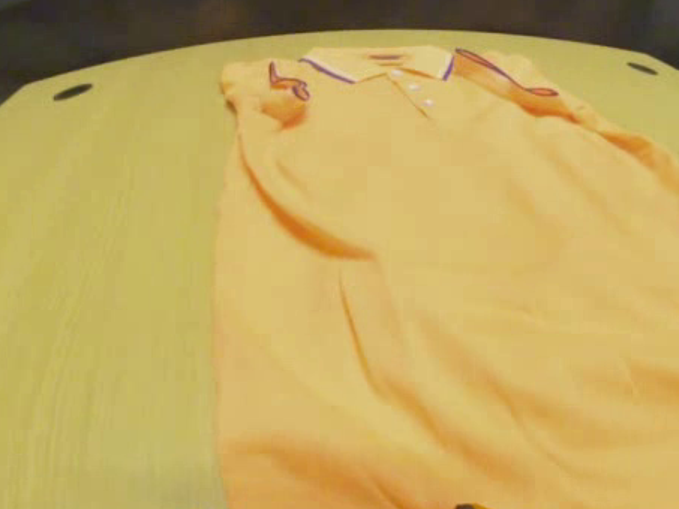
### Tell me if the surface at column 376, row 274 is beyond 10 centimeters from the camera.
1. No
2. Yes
2

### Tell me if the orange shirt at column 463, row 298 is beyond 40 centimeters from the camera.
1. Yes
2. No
2

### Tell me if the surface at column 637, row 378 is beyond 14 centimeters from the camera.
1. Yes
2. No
1

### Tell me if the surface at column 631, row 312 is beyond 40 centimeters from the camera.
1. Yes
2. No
2

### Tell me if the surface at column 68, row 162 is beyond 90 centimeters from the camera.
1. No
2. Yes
1

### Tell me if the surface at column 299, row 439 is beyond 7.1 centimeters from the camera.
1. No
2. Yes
2

